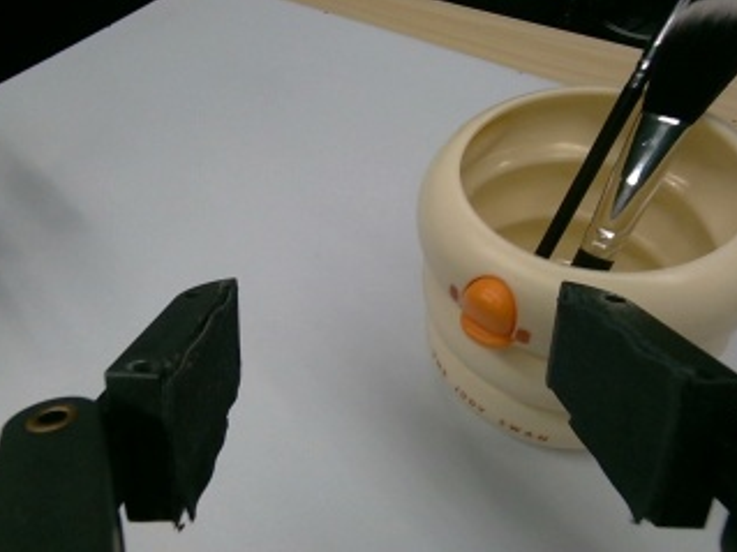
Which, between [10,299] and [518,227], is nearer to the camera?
[518,227]

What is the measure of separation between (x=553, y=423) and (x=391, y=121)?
8.87 inches

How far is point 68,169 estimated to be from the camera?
14.26 inches

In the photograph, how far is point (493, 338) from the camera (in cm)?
14.1

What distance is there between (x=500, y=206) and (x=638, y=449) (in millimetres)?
142

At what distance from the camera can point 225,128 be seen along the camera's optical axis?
36.0cm

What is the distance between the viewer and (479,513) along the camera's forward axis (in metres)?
0.185

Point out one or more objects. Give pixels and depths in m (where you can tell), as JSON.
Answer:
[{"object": "cream ridged cup", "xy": [597, 276]}, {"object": "orange button", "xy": [490, 310], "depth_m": 0.136}]

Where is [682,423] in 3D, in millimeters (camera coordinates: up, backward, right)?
(-20, -69, 42)

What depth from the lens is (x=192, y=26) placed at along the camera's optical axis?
0.470 meters

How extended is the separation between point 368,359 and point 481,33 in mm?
321

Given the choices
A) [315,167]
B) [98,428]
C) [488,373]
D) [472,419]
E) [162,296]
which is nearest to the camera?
[98,428]

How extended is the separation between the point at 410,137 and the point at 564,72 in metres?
0.144

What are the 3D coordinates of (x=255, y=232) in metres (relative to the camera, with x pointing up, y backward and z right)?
(0.026, -0.291, -0.066)

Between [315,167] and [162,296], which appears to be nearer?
[162,296]

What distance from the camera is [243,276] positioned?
27.2 centimetres

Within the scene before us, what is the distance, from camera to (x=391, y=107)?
0.341 metres

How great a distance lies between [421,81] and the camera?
352mm
